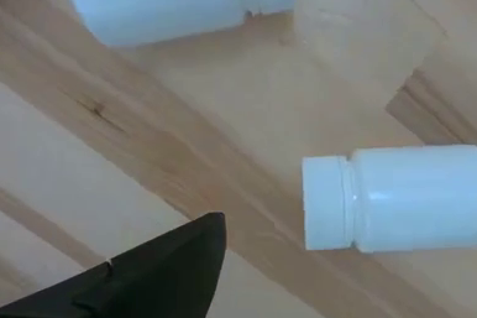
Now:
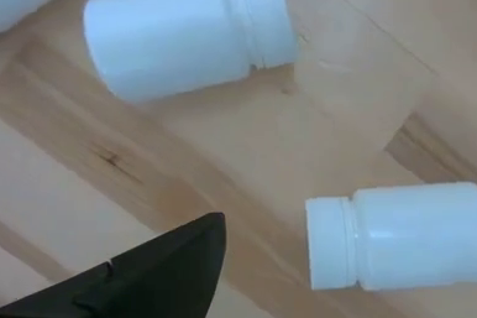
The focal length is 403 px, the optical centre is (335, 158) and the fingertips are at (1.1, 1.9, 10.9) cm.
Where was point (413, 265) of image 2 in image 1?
[411, 229]
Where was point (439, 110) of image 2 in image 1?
[444, 70]
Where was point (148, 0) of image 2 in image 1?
out of view
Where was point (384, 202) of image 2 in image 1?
[385, 163]
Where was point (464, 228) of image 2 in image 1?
[465, 194]
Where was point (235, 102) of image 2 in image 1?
[228, 51]
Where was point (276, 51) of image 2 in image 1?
out of view
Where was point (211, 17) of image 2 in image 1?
out of view
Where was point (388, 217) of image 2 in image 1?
[389, 180]
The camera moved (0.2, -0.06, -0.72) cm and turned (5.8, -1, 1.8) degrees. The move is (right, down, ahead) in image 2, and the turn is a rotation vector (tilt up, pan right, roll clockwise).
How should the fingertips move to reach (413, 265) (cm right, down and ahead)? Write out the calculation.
In image 1: (411, 229)
Lens distortion: small
With the camera's turn undone = (411, 229) rotated by (-5.8, 1, -1.8) degrees = (423, 270)
Disparity in x = 423 - 413 = 10 px
Pixels from centre = 423 - 335 = 88 px
Depth = (focal length · move right - pixels from centre · move ahead) / disparity = (403 · 0.2 - 88 · (-0.72)) / 10 = (80.6 - (-63.36)) / 10 = 143.96 / 10 = 14.4 cm
Right of the camera = (x - centre x) · depth / focal length = (413 - 335) · 14.4 / 403 = 2.8 cm
Down from the camera = (y - centre y) · depth / focal length = (265 - 158) · 14.4 / 403 = 3.8 cm
Offset = (right, down, depth) - fingertips = (2.8, 3.8, 14.4) - (1.1, 1.9, 10.9) = (1.7, 1.9, 3.5) cm
Between the fingers? no
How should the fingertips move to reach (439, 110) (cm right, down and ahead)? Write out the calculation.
In image 1: (444, 70)
Lens distortion: small
With the camera's turn undone = (444, 70) rotated by (-5.8, 1, -1.8) degrees = (447, 108)
Disparity in x = 447 - 439 = 8 px, too small to triangulate
Depth ≈ 18.5 cm
Right of the camera = (x - centre x) · depth / focal length = (439 - 335) · 18.5 / 403 = 4.8 cm
Down from the camera = (y - centre y) · depth / focal length = (110 - 158) · 18.5 / 403 = -2.2 cm
Offset = (right, down, depth) - fingertips = (4.8, -2.2, 18.5) - (1.1, 1.9, 10.9) = (3.7, -4.1, 7.6) cm
Between the fingers? no
